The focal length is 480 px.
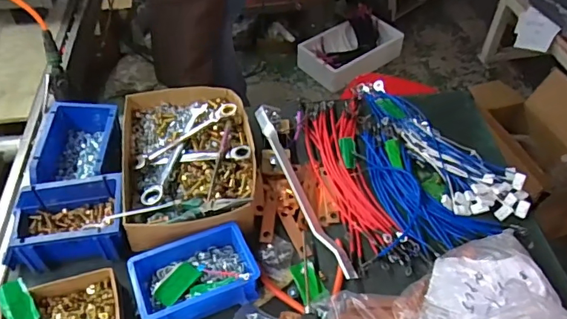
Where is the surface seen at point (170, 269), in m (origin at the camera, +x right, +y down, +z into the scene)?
(-0.150, 0.145, 0.632)

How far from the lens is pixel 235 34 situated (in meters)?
2.111

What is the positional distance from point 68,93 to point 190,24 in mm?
413

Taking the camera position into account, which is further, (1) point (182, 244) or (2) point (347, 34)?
(2) point (347, 34)

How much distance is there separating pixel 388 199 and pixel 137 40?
1.663 m

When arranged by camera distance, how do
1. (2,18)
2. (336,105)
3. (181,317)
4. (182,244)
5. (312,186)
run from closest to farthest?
1. (181,317)
2. (182,244)
3. (312,186)
4. (336,105)
5. (2,18)

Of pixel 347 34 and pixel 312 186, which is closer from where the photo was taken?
pixel 312 186

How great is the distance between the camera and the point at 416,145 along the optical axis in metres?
0.801

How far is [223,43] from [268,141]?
61.6cm

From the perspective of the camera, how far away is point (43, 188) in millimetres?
687

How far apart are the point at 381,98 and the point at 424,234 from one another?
0.292m

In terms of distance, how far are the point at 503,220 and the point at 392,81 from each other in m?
0.866

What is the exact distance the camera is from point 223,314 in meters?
0.617

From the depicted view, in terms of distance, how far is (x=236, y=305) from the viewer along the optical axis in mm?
611

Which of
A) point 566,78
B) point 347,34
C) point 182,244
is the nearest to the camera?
point 182,244

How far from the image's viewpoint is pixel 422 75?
225.0cm

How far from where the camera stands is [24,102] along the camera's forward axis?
2.996 ft

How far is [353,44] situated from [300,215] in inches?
67.89

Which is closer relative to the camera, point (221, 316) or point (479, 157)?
point (221, 316)

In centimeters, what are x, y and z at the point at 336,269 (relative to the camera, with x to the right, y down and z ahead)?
(7.3, 15.0, 65.2)

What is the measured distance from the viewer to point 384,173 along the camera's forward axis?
0.758 metres

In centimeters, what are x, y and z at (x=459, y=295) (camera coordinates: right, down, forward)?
(21.5, 16.7, 58.3)

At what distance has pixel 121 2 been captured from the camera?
1998 millimetres
